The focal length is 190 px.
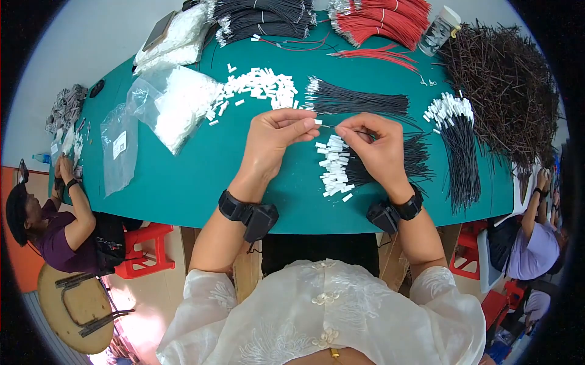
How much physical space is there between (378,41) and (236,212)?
522mm

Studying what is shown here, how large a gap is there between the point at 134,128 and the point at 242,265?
682 millimetres

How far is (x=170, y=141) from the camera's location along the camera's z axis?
0.322 meters

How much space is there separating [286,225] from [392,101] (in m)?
0.338

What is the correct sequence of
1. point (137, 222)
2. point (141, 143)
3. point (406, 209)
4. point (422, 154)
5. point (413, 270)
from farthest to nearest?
point (137, 222) → point (141, 143) → point (422, 154) → point (413, 270) → point (406, 209)

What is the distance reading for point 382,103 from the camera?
32.5 cm

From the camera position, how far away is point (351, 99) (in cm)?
33.0

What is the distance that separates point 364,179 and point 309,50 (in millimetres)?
317

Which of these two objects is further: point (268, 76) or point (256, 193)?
point (268, 76)

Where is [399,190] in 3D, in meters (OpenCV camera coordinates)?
(0.155, 0.006, 0.230)

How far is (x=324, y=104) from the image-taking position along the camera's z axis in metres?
0.335

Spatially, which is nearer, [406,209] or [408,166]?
[406,209]

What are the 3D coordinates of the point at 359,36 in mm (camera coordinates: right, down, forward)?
(172, -362, 322)

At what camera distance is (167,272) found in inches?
39.23

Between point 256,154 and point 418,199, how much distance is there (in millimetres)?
251

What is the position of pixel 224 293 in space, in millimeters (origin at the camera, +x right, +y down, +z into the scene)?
(-104, 174, 255)

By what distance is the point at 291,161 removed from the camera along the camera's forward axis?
0.334 metres

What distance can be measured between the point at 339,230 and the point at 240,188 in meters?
0.195

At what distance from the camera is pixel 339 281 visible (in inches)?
10.76

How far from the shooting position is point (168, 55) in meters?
0.327

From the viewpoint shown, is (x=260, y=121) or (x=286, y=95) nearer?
(x=260, y=121)

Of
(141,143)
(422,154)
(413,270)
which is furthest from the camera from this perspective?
(141,143)

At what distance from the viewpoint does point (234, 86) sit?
1.142 feet
